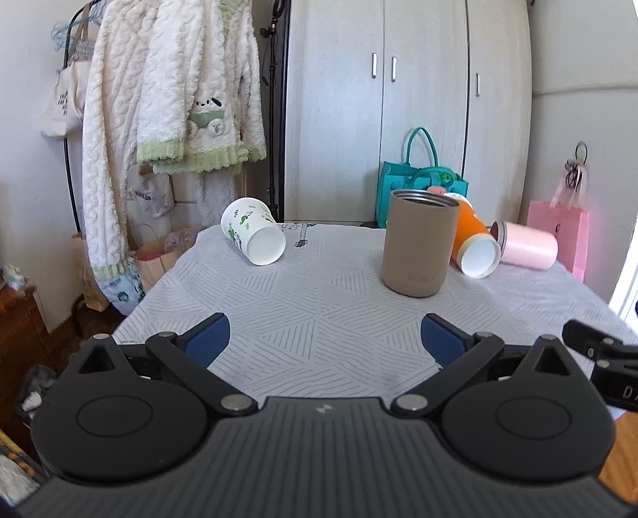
Between the orange paper cup near (x=474, y=239) and the grey patterned cloth near (x=318, y=319), which is nearer the lens?
Options: the grey patterned cloth | the orange paper cup
the grey patterned cloth
For this image, determine the depth of the tan metal tumbler near (x=418, y=242).
Options: 540 mm | 281 mm
281 mm
How far is the tan metal tumbler near (x=418, y=242) located from pixel (x=184, y=330)?
Options: 651 mm | 389 mm | 233 mm | 1089 mm
233 mm
What depth would a depth sensor at the camera report for the pink tumbler near (x=527, y=245)?
Options: 214 mm | 630 mm | 367 mm
367 mm
Pixel (x=139, y=77) farther than pixel (x=83, y=356) by?
Options: 580 mm | 350 mm
580 mm
Which is further into the scene, pixel (x=335, y=251) or pixel (x=259, y=194)?
Options: pixel (x=335, y=251) | pixel (x=259, y=194)
pixel (x=259, y=194)
distance camera pixel (x=473, y=187)
Options: 162 mm | 305 mm | 1083 mm | 575 mm
1083 mm
camera to pixel (x=184, y=330) distance pls
Options: 683 mm | 404 mm | 238 mm
238 mm
